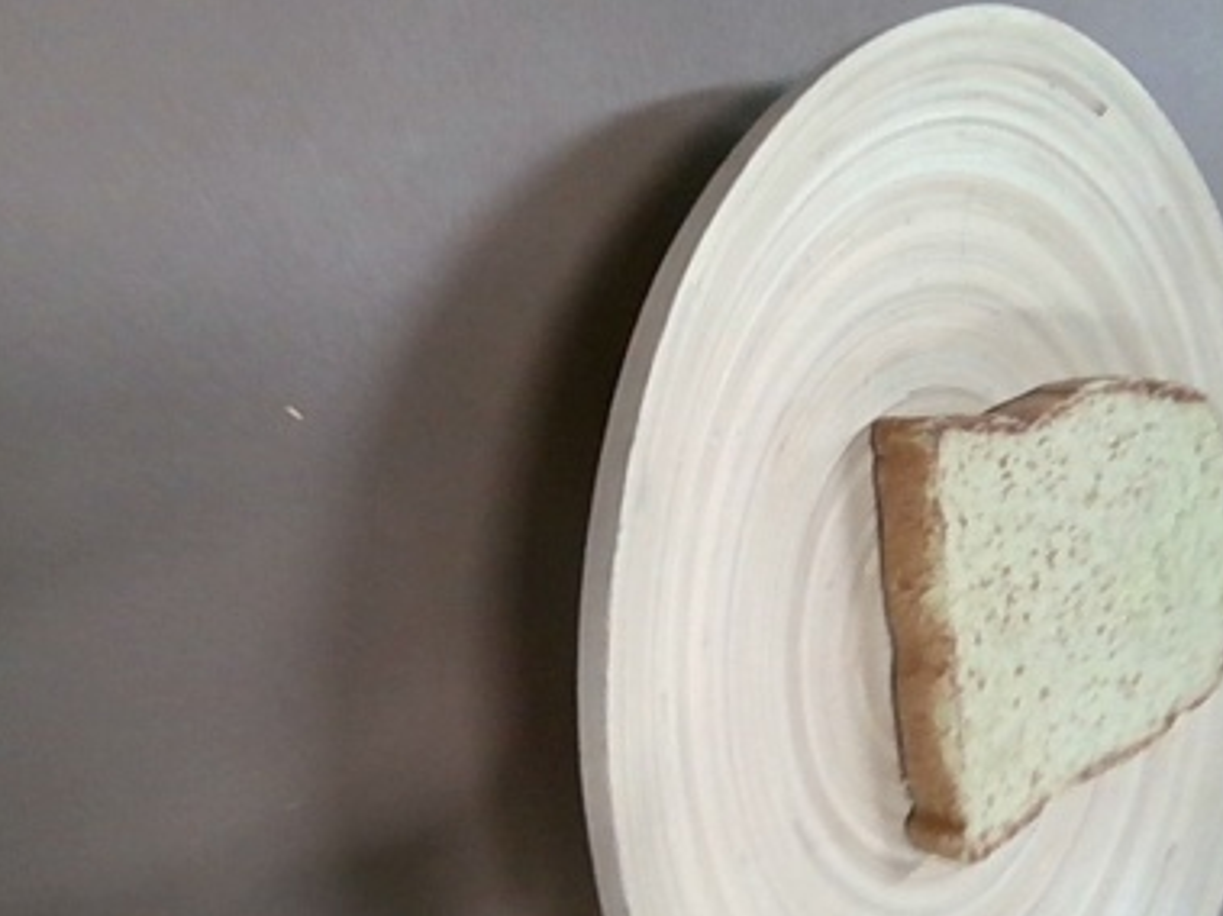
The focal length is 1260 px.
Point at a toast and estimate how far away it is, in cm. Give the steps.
Position in the image: (1069, 607)
Endpoints: (1047, 386), (1084, 777)
Size in the image = sqrt((1084 - 1047)^2 + (777 - 386)^2) = 393 px
Actual size: about 11.2 cm
Distance = focal length * actual size / size in the image = 1260 * 11.2 / 393 = 35.9 cm
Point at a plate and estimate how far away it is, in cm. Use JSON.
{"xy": [747, 653], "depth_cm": 28.4}
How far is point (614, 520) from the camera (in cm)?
22.4
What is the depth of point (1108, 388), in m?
0.351
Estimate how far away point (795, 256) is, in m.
0.269
